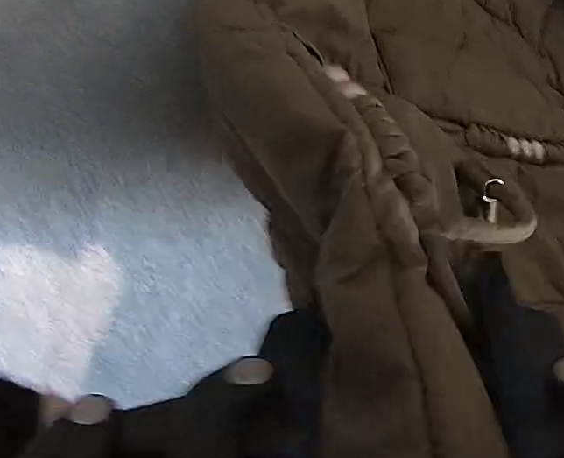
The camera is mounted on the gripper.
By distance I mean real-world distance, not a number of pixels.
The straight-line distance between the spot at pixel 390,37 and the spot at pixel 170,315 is 149 millimeters.
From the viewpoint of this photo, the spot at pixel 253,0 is 173 millimeters away.
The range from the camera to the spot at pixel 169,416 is 83 millimeters.
